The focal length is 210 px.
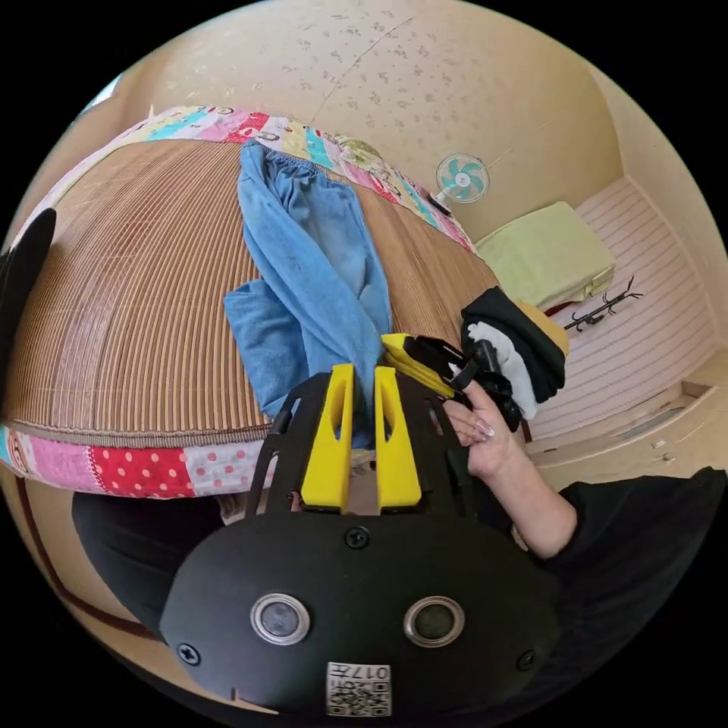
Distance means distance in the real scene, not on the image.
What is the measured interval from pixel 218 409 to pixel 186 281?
16.4cm

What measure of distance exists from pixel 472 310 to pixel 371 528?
1.955 ft

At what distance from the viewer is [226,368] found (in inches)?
7.41

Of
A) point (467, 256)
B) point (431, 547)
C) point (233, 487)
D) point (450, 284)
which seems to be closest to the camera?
point (431, 547)

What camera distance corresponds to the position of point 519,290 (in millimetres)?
1742

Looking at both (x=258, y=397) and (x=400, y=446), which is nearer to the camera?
(x=400, y=446)

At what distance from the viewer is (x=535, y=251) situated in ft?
5.154

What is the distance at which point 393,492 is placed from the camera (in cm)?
6.4

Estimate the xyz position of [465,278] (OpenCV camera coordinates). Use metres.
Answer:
(0.404, -0.388, 0.785)

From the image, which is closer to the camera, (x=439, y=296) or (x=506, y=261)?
(x=439, y=296)

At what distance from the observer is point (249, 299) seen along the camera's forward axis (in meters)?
0.213

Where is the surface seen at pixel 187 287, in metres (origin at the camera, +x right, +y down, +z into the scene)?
(-0.210, -0.099, 0.187)

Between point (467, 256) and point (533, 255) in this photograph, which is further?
point (533, 255)

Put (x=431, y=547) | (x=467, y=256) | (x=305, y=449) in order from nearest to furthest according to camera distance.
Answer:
(x=431, y=547)
(x=305, y=449)
(x=467, y=256)

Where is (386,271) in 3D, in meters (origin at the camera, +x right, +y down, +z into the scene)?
(0.042, -0.223, 0.445)

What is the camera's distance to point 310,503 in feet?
0.198

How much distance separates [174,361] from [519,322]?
0.684 m

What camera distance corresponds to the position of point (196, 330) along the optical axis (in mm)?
181

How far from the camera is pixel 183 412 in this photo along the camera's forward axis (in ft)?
0.488

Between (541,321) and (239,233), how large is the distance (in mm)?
883

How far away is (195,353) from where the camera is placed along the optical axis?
0.173 m

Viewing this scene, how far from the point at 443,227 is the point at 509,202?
4.575 feet

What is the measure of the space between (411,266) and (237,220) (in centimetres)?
43.1
